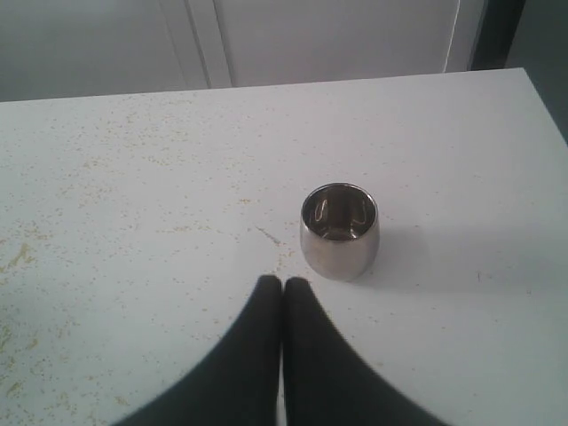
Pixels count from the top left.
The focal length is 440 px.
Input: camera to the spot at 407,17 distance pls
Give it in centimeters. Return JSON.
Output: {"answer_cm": 88.9}
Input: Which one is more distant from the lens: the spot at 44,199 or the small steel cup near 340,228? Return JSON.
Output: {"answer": "spot at 44,199"}
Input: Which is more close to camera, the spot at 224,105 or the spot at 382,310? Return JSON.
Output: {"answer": "spot at 382,310"}
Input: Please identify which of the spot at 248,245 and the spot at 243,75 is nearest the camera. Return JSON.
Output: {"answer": "spot at 248,245"}
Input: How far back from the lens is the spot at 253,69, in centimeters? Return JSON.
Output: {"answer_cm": 98.2}
